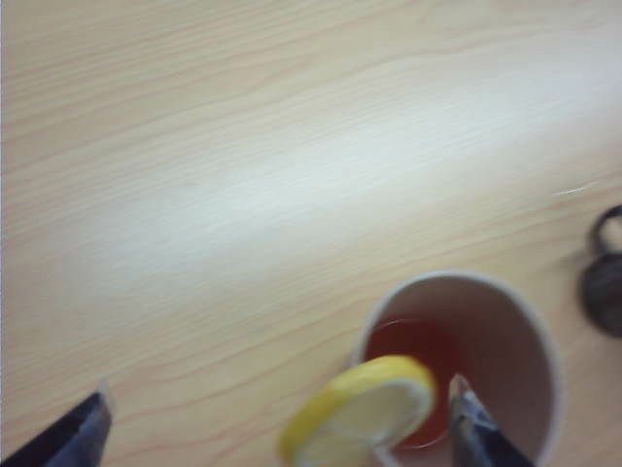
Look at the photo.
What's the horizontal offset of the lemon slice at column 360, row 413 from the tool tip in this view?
0.8 in to the right
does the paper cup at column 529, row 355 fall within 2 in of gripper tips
nope
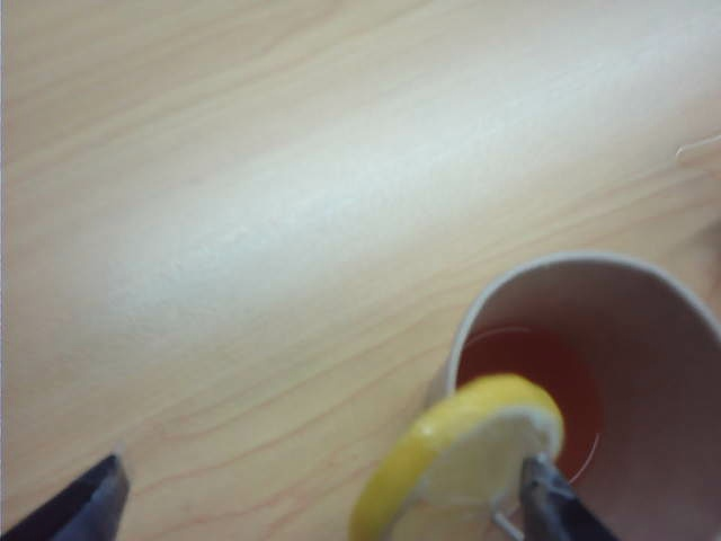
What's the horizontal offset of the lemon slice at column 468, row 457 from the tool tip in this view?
1.1 in to the right
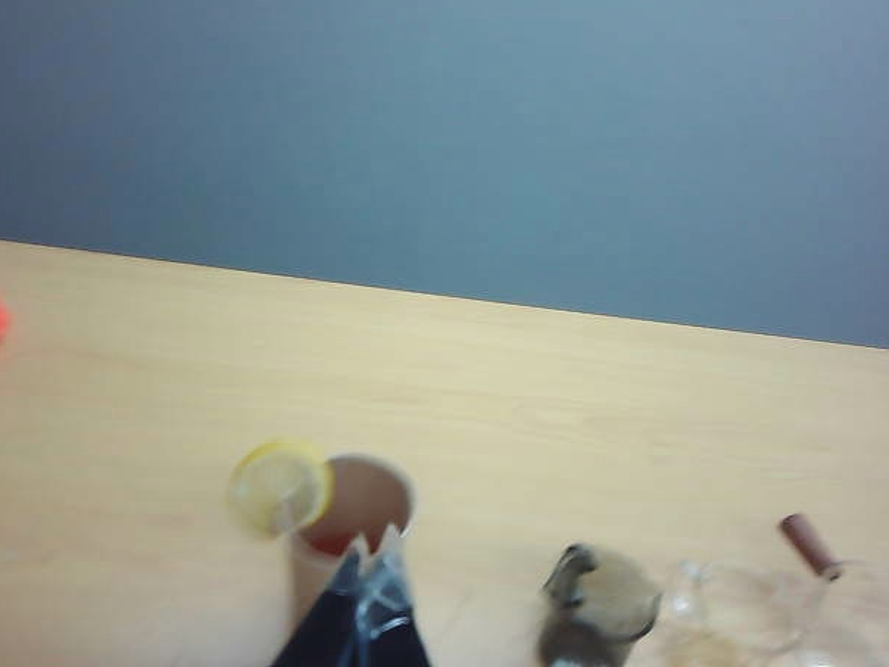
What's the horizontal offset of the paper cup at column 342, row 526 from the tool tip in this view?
1.8 in to the left
